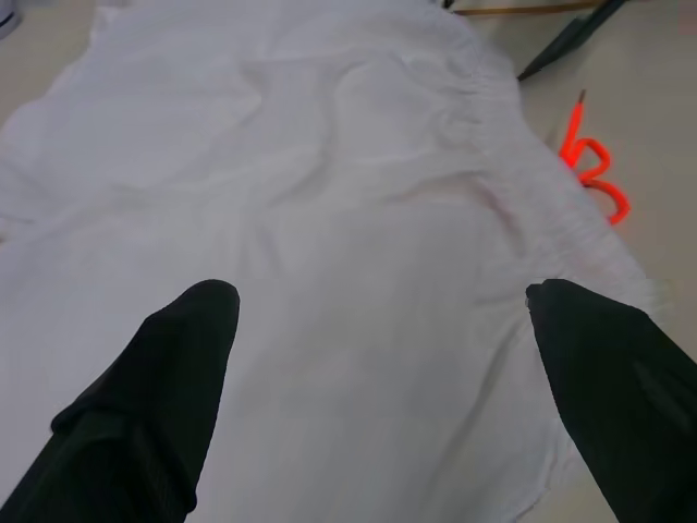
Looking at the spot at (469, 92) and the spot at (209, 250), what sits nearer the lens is the spot at (209, 250).
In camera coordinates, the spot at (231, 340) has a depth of 9 centimetres.
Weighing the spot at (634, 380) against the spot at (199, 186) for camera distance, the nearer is the spot at (634, 380).
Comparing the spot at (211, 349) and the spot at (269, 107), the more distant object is the spot at (269, 107).
